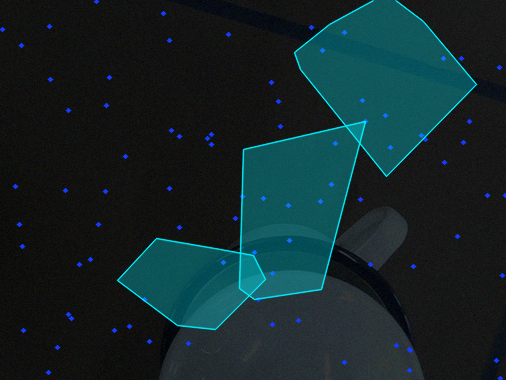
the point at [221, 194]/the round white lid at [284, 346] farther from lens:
The point at [221, 194]
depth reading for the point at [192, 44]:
28.1 cm
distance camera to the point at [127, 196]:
28.8 cm
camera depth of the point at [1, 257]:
29.0 cm
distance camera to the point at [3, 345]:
29.3 cm
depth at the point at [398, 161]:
27.9 cm
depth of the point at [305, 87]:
27.9 cm
